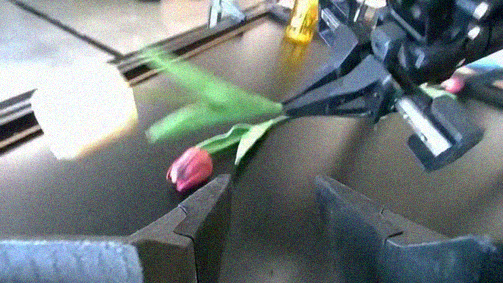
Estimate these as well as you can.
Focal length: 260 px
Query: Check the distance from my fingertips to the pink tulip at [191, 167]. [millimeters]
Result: Approximately 154 millimeters.
